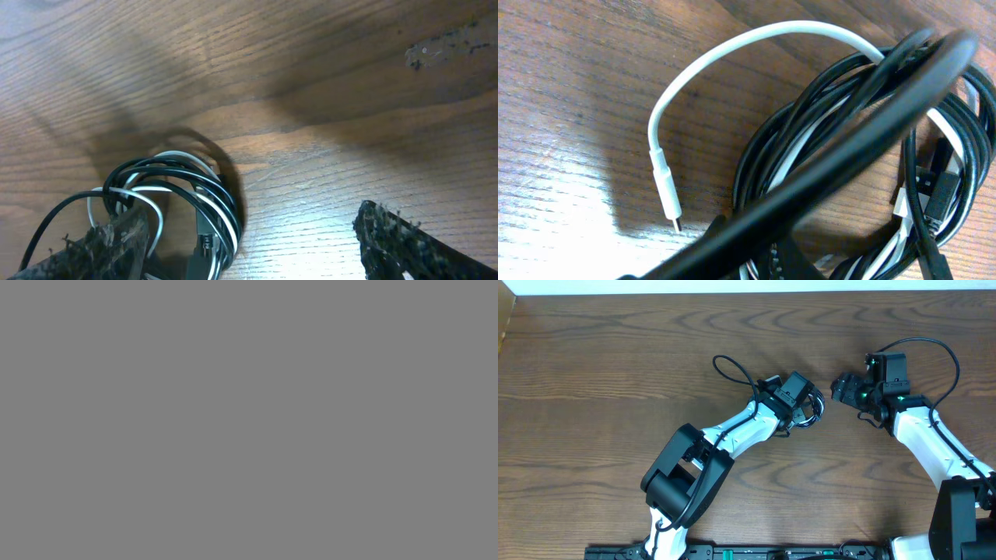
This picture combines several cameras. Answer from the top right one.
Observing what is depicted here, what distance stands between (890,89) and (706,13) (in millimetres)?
74

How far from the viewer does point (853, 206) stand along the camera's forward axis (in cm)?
12.0

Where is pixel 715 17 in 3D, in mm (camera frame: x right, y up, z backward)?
(-12, 42, -88)

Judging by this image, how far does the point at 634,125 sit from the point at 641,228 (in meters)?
0.039

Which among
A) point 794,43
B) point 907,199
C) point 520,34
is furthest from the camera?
point 907,199

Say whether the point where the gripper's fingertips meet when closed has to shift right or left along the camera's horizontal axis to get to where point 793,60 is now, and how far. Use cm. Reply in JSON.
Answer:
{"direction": "right", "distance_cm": 1.9}

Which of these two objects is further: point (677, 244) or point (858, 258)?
point (858, 258)

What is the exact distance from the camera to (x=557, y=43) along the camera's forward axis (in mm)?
76

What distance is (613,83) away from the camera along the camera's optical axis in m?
0.083

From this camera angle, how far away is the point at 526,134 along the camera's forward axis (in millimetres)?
79

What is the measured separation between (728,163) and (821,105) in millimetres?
41

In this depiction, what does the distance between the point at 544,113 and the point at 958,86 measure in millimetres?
167

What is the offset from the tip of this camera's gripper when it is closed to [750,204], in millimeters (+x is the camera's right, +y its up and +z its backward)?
(2, 9, -2)

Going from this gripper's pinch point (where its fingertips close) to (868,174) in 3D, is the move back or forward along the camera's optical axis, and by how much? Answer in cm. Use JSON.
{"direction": "forward", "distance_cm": 2.3}

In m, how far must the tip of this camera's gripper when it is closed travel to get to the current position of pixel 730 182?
0.019

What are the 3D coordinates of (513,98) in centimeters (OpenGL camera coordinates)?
(-7.1, 1.3, -7.6)

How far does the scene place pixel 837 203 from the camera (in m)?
0.117

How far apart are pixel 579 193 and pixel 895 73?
0.401ft

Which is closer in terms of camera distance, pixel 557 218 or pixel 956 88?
pixel 557 218

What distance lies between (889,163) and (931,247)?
40 mm

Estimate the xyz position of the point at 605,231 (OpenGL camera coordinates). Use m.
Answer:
(-0.052, -0.033, -0.091)

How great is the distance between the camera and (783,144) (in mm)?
93

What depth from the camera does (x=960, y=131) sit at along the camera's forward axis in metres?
0.105

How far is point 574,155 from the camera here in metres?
0.083

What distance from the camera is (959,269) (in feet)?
0.497

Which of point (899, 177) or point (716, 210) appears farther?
point (899, 177)

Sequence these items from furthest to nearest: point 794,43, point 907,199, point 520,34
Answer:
point 907,199 > point 794,43 > point 520,34
